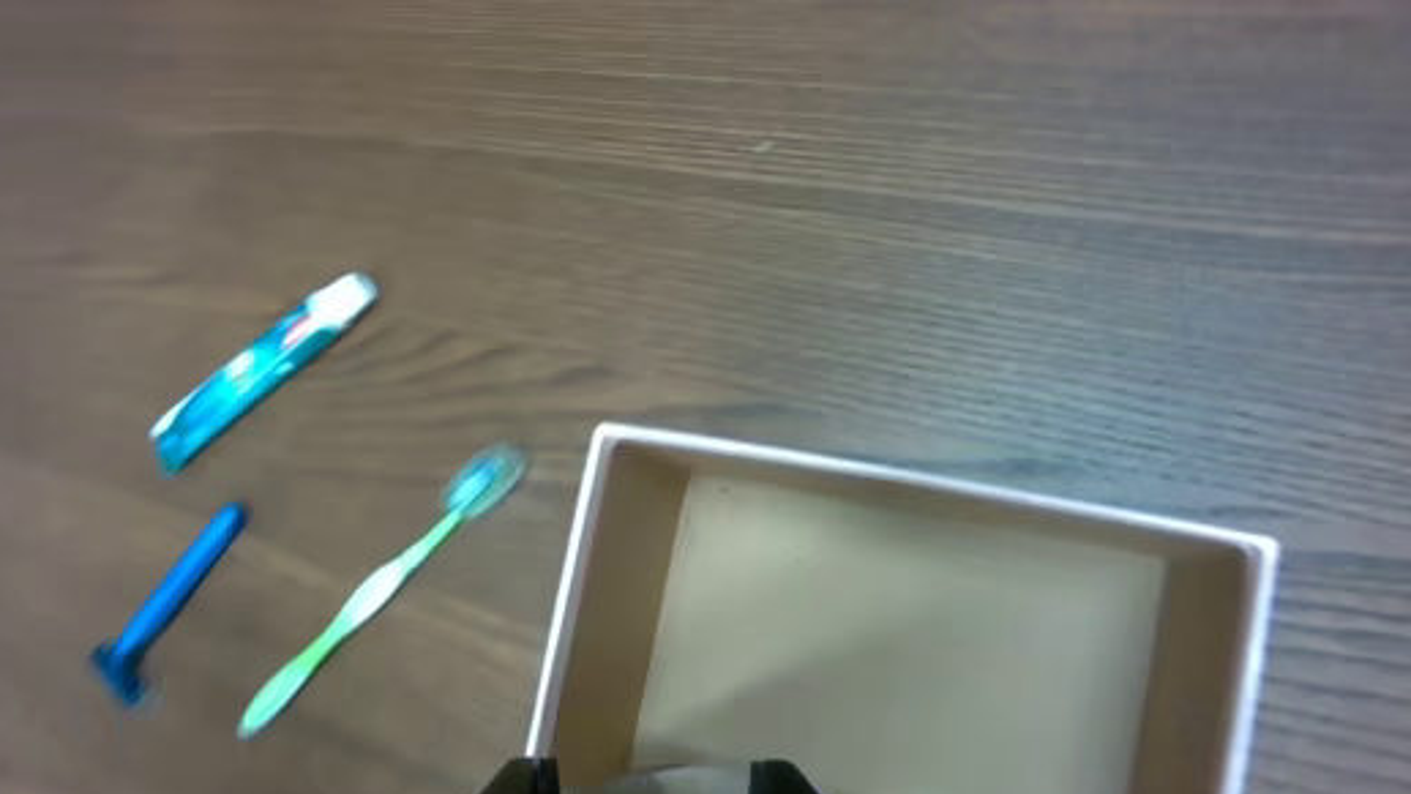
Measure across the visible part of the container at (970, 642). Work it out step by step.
Real size: about 18.8 cm
Edges: (547, 650), (1239, 778)
Apparent size = sqrt((1239 - 547)^2 + (778 - 650)^2) = 704 px
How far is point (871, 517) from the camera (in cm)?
34.7
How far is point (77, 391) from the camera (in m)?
0.49
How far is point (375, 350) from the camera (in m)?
0.43
